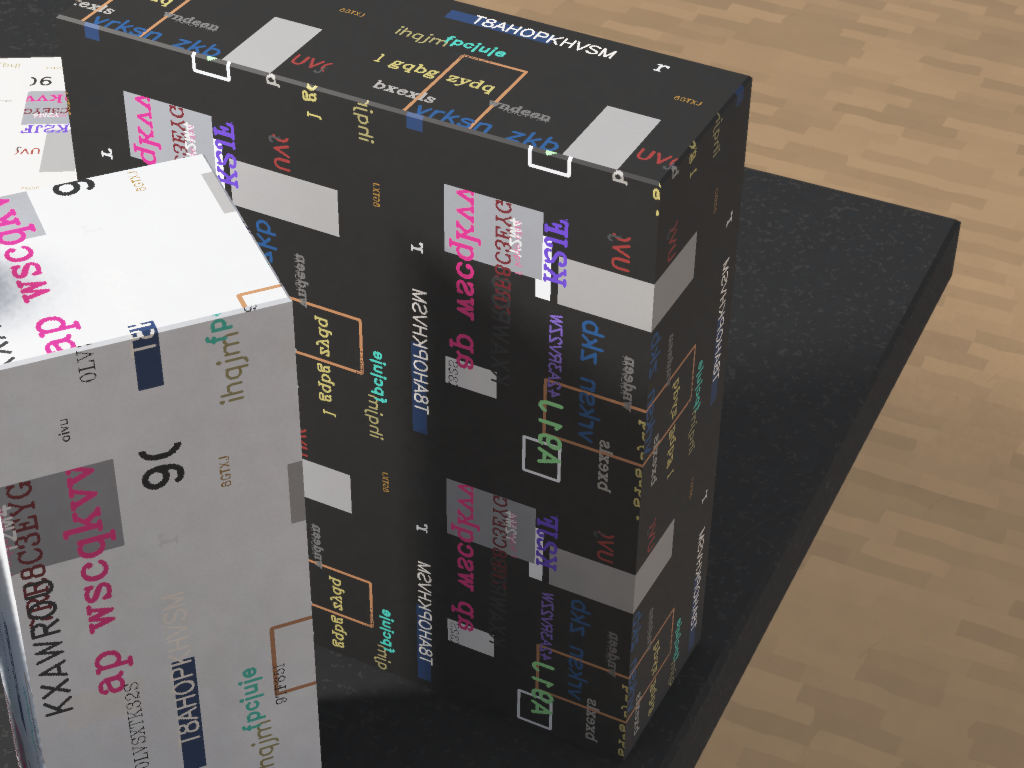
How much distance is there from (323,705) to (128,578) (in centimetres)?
15.3

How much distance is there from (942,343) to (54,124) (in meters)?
1.117

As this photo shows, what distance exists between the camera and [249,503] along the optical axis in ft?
1.656

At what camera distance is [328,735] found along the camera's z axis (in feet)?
2.079

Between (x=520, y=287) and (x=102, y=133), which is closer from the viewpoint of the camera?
(x=520, y=287)

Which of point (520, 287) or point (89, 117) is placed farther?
point (89, 117)

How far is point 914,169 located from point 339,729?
1.529 m

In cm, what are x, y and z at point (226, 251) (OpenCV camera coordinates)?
(-6.5, -3.0, 48.9)

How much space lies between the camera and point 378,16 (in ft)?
1.853

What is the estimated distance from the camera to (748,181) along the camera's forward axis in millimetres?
875

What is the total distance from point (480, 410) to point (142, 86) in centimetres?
12.3

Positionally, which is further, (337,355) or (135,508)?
(337,355)

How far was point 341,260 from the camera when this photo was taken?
56.5cm

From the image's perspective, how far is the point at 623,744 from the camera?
621 mm

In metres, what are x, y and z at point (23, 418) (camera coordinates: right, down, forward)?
(-0.106, 0.007, 0.464)

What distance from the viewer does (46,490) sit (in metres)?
0.478

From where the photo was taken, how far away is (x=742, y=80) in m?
0.541

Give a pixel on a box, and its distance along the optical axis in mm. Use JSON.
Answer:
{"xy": [469, 319], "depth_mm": 555}
